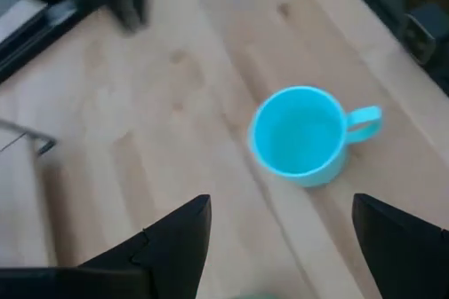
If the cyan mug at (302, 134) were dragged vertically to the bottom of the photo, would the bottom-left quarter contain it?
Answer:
No.
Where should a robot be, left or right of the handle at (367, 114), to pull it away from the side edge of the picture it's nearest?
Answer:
Left.
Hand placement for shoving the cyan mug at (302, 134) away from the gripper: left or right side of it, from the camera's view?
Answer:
Left.
